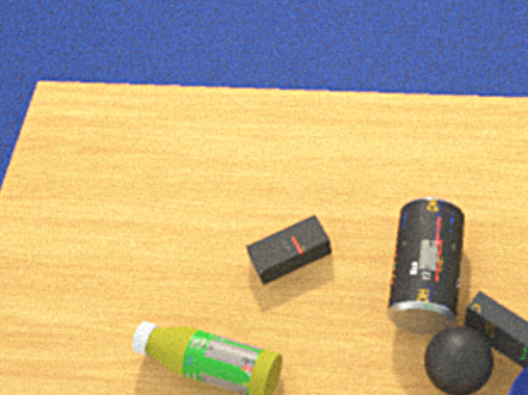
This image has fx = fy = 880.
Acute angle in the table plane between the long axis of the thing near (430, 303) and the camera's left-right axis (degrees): 79
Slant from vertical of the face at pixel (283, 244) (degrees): 90
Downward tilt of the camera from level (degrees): 56
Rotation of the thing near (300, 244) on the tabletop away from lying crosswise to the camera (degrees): 24
